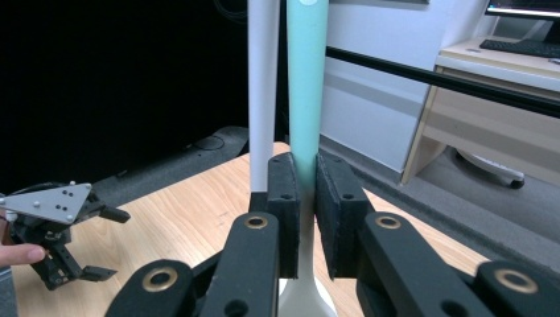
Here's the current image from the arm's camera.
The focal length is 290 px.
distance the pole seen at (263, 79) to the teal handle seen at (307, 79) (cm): 10.8
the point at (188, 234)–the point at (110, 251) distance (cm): 12.6
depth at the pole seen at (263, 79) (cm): 18.7
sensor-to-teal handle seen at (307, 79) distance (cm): 8.4
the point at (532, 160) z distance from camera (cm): 117.7
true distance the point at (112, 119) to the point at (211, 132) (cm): 63.4
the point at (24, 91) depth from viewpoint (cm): 114.3
